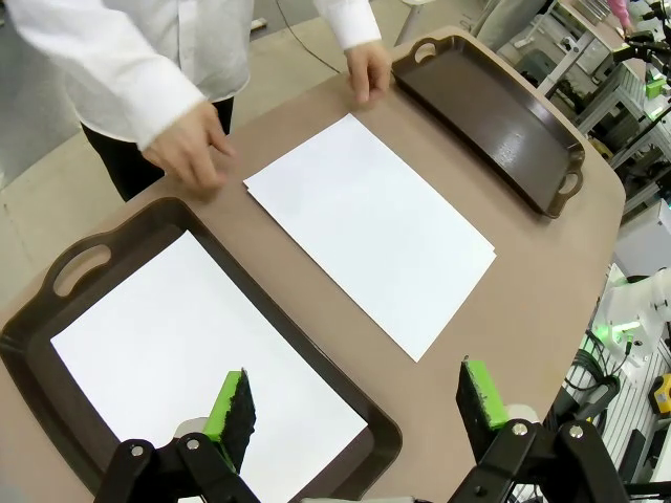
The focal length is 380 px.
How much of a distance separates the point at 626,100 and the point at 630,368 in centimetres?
157.2

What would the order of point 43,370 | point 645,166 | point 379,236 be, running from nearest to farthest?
1. point 43,370
2. point 379,236
3. point 645,166

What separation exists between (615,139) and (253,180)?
100.52 inches

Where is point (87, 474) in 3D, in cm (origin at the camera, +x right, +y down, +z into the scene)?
(-25.1, 22.3, 28.0)

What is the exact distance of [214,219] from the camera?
44.0 centimetres

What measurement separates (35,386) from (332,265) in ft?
1.257

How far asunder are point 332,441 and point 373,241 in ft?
0.817

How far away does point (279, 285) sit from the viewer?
1.408ft

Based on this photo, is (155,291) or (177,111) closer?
(177,111)

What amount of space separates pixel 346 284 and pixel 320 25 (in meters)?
2.164

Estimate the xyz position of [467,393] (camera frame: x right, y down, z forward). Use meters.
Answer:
(0.048, 0.050, 0.124)

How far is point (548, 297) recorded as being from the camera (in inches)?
20.81

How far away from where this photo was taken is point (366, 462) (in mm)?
368

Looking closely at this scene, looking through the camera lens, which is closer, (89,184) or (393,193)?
(393,193)

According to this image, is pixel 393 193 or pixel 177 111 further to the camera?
pixel 393 193

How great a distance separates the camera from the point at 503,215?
1.854 ft

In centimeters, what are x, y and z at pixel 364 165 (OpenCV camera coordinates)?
(4.3, -12.7, 52.8)

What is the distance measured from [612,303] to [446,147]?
0.575 m

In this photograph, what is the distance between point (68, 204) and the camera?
1.254 meters

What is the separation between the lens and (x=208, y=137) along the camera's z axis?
0.392 m

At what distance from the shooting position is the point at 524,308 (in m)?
0.508

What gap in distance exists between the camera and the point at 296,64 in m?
1.850

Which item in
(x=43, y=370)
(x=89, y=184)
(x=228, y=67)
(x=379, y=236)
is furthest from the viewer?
(x=89, y=184)
